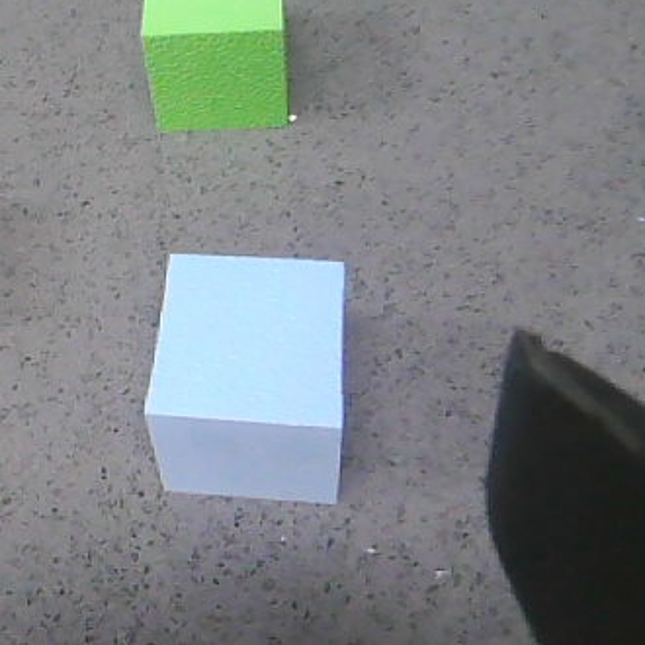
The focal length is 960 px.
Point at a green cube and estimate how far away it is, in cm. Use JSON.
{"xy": [214, 18], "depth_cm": 40.5}
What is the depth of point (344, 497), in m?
0.331
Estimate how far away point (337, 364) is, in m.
0.295
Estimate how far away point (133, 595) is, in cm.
31.7
